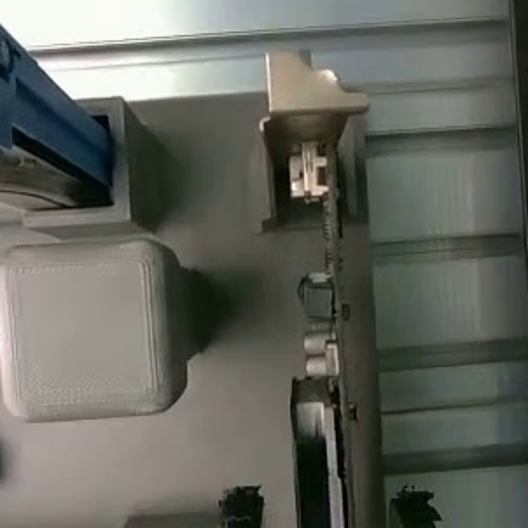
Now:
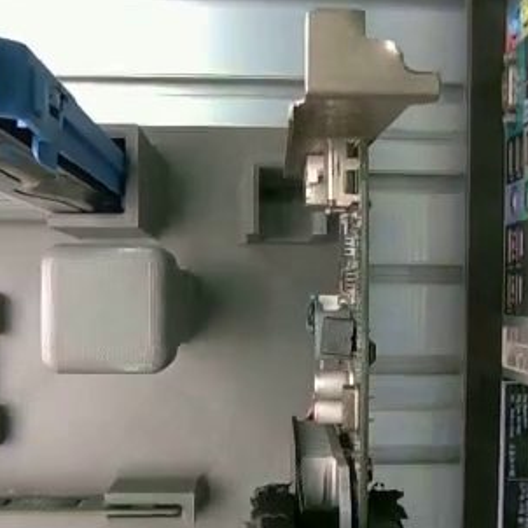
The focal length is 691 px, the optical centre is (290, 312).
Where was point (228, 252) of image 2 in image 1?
[240, 244]
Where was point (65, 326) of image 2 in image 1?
[37, 359]
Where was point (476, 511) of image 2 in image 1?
out of view
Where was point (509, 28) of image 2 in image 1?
out of view
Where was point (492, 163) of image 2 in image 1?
out of view
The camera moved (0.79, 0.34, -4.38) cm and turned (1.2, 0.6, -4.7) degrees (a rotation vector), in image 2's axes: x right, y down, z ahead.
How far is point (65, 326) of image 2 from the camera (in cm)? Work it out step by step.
Same point in image 1: (37, 359)
Lens distortion: small
Without the rotation = (37, 359) rotated by (-1.2, -0.6, 4.7) degrees = (25, 352)
Parallax in x = 25 - 65 = -40 px
Pixels from centre = 25 - 290 = -265 px
Depth = (focal length * move right - pixels from centre * move ahead) / parallax = (691 * 0.79 - (-265) * (-4.38)) / (-40) = (545.89 - 1160.7) / (-40) = -614.81 / (-40) = 15.4 cm
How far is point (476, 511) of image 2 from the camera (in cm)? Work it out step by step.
Same point in image 1: out of view, so can't triangulate
Depth ≈ 28.7 cm
